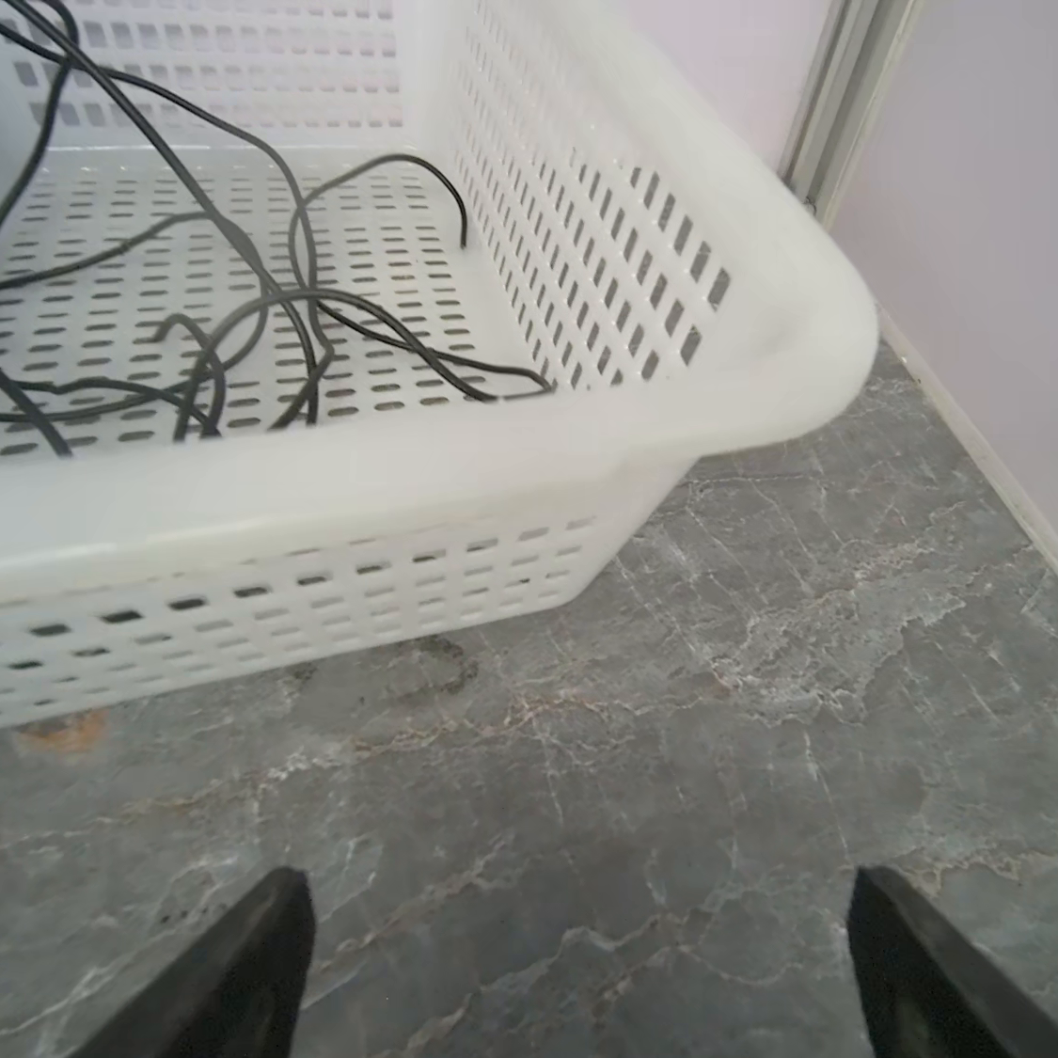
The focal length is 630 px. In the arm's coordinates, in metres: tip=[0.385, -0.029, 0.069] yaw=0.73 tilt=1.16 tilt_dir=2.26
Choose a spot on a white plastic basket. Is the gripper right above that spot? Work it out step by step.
White plastic basket: at (0, 585)
Where the gripper would land: (547, 968)
Error right in the image ≈ -0.063 m
Error up in the image ≈ 0.017 m
Image right, in the arm's axes = (cos(yaw), sin(yaw)) = (cos(0.73), sin(0.73)) = (0.745, 0.667)
Image up, in the arm's axes = (-sin(yaw), cos(yaw)) = (-0.667, 0.745)
Move = error right × image right + error up × image up = -0.063 × (0.745, 0.667) + 0.017 × (-0.667, 0.745) = (-0.058, -0.029) m
Goal = tip + move = (0.385, -0.029) + (-0.058, -0.029) = (0.327, -0.058) m
Length of the move = √((-0.058)² + (-0.029)²) = 0.065 m
Lined up (within 0.02 m)? 0.065 ≥ 0.02, so no
